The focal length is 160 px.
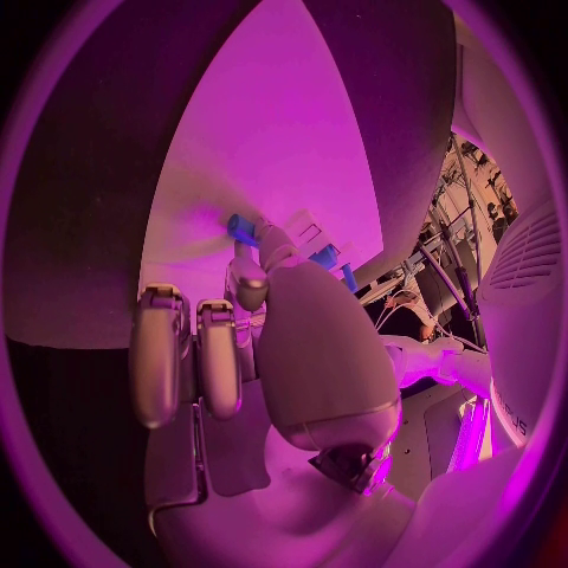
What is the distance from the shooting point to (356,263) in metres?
0.311

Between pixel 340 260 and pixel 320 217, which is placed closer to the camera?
pixel 320 217

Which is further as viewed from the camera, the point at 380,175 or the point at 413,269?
the point at 413,269

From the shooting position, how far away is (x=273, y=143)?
0.080m

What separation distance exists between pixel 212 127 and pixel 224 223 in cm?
6.0

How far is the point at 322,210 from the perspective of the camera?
0.144m

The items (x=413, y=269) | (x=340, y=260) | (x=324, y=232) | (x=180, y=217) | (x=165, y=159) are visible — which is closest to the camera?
(x=165, y=159)

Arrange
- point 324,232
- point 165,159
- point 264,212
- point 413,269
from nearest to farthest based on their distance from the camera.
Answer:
point 165,159
point 264,212
point 324,232
point 413,269

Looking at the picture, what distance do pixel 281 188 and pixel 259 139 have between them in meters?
0.037

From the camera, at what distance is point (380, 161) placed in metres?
0.113

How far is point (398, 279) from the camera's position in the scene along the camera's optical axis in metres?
1.315

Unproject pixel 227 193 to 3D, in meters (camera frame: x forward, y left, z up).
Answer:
(0.095, 0.034, 0.047)

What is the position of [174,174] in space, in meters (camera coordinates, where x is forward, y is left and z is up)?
(0.069, 0.059, 0.048)

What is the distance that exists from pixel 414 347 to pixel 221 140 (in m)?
0.502

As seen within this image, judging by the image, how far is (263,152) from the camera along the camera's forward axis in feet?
0.268

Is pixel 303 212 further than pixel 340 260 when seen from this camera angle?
No

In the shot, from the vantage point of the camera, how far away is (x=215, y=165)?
77mm

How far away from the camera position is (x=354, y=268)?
33.0cm

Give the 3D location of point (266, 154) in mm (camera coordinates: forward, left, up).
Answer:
(84, 8, 62)

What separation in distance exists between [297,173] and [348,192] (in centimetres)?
6.2

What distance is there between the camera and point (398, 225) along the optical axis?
247 millimetres

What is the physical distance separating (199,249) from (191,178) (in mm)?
57

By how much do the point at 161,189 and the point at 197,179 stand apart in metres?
0.022
